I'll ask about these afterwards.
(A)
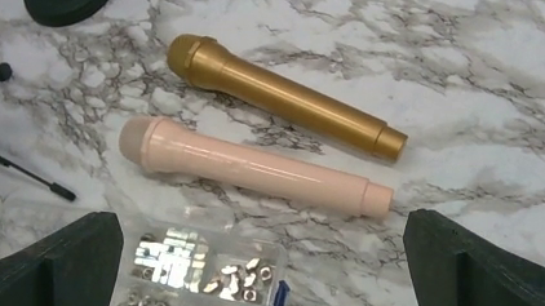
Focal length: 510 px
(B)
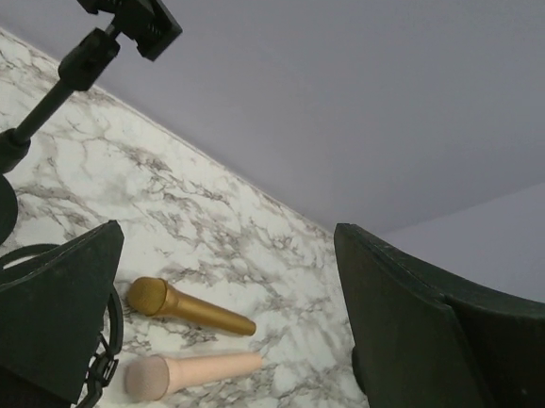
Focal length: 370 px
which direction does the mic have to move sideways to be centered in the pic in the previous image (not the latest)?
right
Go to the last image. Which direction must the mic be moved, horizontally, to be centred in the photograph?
right
